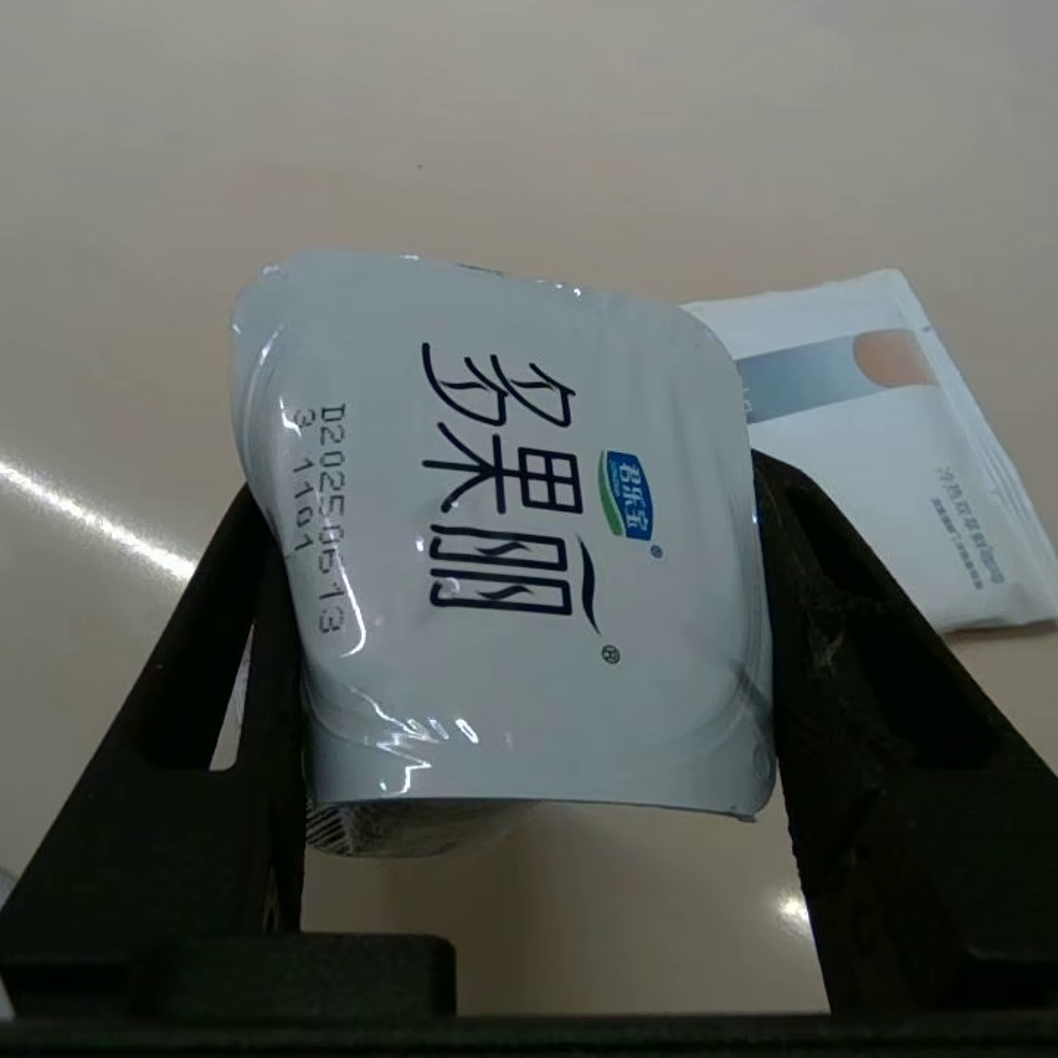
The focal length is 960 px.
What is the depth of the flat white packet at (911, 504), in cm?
23.4
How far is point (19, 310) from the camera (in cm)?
22.1
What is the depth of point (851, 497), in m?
0.22
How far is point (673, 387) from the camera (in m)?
0.12
